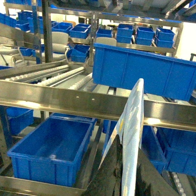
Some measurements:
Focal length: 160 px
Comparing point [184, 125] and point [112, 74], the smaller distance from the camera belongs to point [184, 125].
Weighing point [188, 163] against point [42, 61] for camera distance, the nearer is point [188, 163].
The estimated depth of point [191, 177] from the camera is 1013 millimeters.
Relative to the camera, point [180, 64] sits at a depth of 634 millimeters.
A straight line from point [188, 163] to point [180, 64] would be 666 millimeters long.
